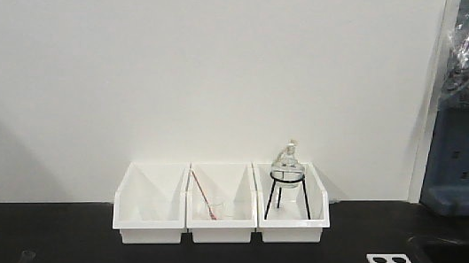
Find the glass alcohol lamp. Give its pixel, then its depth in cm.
(287, 172), 101.6 cm
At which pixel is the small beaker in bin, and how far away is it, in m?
(211, 209), 1.074 m
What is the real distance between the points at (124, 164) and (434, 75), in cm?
78.7
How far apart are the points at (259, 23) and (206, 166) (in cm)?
36.7
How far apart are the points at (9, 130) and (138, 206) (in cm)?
37.1
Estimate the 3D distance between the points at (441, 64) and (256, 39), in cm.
43.2
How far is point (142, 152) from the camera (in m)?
1.109
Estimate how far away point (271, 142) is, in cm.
110.4
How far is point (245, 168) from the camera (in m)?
1.124
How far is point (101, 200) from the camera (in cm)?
116.2
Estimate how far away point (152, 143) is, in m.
1.101
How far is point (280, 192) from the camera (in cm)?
114.1
